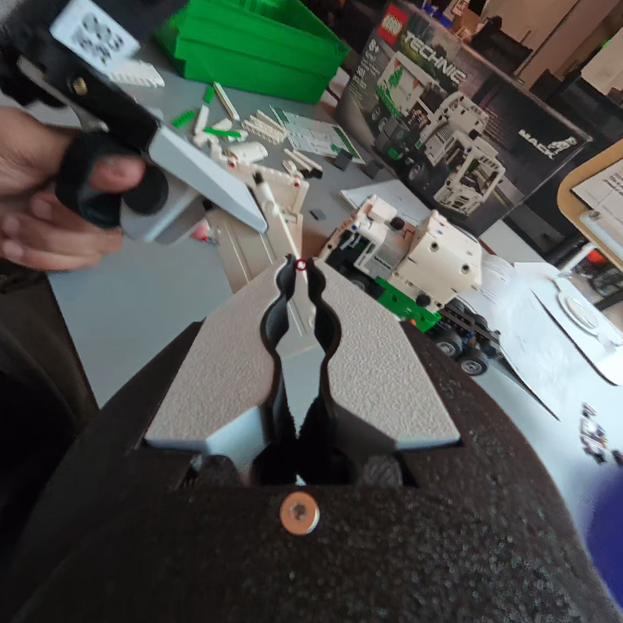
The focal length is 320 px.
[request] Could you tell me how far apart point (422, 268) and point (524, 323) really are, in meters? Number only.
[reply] 0.247
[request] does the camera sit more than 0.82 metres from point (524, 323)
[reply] No.
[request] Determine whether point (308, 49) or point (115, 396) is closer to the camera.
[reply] point (115, 396)
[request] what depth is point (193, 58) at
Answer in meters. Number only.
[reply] 0.413
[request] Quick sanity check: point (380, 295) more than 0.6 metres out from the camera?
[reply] No.
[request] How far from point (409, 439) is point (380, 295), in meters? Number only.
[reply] 0.257
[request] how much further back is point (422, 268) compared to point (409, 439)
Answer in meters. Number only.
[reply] 0.212
